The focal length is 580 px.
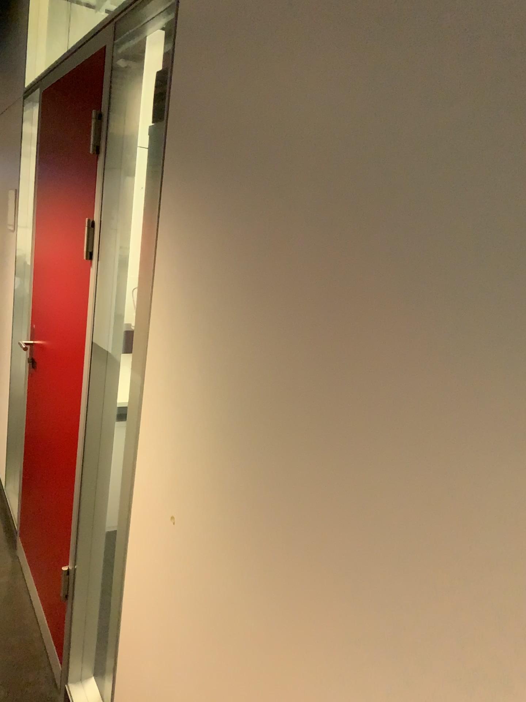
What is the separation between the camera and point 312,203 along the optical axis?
785 mm

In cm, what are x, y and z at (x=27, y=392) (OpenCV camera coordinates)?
(-118, 24, 293)

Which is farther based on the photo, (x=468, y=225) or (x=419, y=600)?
(x=419, y=600)

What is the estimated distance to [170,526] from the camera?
1.20 meters

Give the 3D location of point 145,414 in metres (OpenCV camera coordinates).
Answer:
(-0.27, 0.16, 1.34)

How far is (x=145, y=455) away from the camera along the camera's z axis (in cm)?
134

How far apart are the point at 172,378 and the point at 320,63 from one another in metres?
0.66

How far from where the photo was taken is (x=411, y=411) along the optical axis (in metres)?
0.62

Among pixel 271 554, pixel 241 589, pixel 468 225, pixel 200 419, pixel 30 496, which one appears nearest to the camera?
pixel 468 225

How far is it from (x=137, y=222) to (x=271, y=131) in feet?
2.89

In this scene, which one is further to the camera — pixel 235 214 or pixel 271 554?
pixel 235 214

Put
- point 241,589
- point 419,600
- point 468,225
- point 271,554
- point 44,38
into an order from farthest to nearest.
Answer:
1. point 44,38
2. point 241,589
3. point 271,554
4. point 419,600
5. point 468,225

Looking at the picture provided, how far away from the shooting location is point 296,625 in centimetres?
80

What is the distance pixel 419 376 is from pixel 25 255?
291 centimetres

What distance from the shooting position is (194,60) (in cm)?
115

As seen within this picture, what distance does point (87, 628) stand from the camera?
193 cm

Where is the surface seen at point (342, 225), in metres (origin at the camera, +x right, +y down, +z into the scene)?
(0.10, -0.15, 0.73)

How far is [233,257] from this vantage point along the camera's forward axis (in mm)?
979

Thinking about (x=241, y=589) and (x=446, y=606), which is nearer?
(x=446, y=606)

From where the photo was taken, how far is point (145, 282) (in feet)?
5.43

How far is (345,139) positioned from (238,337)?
366 mm

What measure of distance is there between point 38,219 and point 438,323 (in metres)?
2.02

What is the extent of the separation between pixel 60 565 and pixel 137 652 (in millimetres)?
905
